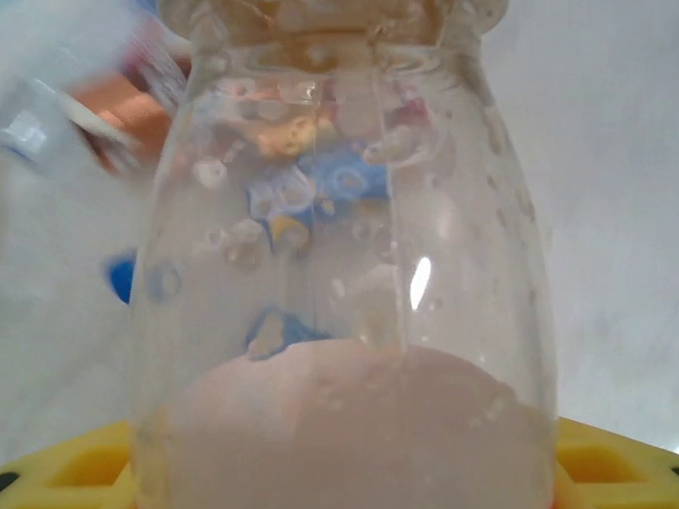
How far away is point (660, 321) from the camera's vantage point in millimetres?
265

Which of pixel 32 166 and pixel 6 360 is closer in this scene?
pixel 6 360

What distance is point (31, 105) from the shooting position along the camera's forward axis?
30.3 cm

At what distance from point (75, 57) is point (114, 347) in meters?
0.209

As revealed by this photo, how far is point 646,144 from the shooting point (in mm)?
303

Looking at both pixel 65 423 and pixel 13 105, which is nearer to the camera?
pixel 65 423

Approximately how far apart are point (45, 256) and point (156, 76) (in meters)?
0.152

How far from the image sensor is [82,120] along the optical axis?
274mm

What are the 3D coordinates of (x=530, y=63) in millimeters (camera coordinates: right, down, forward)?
(144, -144, 333)

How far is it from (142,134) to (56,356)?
0.158 metres

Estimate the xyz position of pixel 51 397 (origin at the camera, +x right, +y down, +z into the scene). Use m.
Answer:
(-0.186, 0.092, 0.283)

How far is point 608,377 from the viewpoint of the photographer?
257 millimetres

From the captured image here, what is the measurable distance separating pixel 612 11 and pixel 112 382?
452mm

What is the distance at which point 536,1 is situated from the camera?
0.352 metres

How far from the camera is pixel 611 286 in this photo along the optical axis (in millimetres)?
274

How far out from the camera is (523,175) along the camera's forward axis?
304 mm

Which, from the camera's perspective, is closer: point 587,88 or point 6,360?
point 6,360
